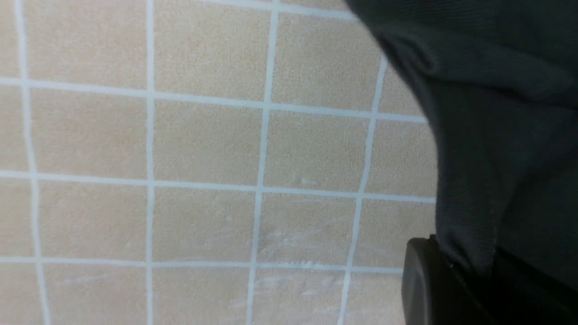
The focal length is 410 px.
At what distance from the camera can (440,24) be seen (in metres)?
0.15

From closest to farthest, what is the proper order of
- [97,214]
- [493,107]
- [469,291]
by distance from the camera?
[469,291] → [493,107] → [97,214]

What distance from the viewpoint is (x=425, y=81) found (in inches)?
6.25

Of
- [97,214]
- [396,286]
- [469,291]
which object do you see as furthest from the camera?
[396,286]

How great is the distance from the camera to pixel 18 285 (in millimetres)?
189

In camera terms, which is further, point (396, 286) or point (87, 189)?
point (396, 286)

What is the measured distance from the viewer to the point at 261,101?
176 mm

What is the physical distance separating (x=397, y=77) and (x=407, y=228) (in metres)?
0.07

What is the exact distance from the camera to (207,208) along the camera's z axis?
0.618 feet

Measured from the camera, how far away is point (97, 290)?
0.639 ft

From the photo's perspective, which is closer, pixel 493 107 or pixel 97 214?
pixel 493 107

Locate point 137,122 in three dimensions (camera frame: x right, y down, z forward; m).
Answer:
(-0.065, -0.019, 0.172)

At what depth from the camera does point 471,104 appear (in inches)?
6.30

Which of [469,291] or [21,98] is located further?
[21,98]

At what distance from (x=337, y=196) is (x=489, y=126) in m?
0.07

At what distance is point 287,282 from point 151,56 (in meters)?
0.12

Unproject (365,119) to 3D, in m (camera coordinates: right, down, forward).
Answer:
(0.034, -0.022, 0.184)

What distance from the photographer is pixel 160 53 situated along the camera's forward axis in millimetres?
165

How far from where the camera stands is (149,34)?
162 millimetres

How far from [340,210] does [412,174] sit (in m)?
0.04

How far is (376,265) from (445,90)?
3.74 inches

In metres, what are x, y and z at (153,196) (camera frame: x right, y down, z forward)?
(-0.062, 0.013, 0.184)

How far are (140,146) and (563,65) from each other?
0.17 metres
